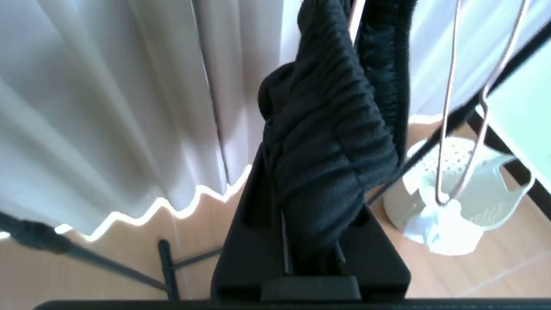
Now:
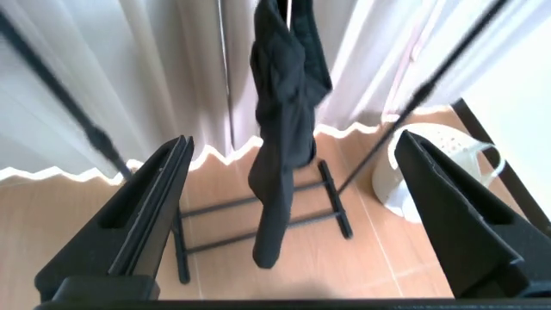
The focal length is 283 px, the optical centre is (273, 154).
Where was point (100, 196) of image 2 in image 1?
hidden
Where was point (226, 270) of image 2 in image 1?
out of view
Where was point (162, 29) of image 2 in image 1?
[129, 66]
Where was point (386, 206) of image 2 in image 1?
[406, 233]
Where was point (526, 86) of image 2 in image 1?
[540, 87]
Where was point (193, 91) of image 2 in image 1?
[175, 130]
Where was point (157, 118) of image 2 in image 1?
[137, 163]
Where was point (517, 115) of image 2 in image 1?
[534, 119]
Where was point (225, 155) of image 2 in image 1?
[221, 192]
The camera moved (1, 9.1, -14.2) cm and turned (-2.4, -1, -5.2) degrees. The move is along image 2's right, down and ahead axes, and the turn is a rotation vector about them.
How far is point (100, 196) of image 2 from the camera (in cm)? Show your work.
Same point in image 1: hidden, so can't triangulate
Estimated depth ≈ 132.3 cm
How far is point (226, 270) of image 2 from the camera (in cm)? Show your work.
Same point in image 1: out of view, so can't triangulate
Estimated depth ≈ 122.3 cm
